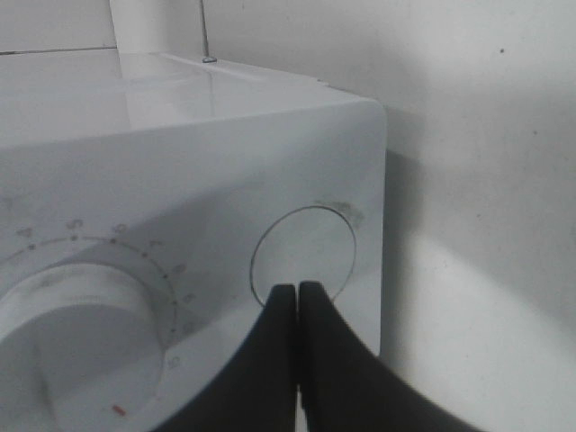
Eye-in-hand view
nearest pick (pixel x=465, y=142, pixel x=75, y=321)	Pixel x=75, y=321
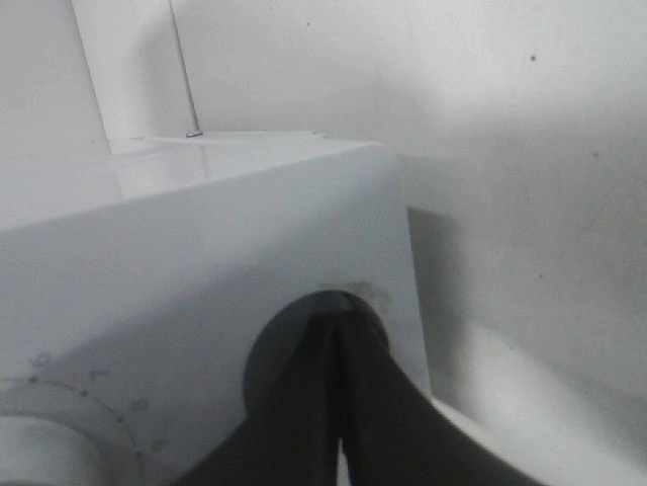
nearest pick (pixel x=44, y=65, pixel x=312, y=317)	Pixel x=312, y=317
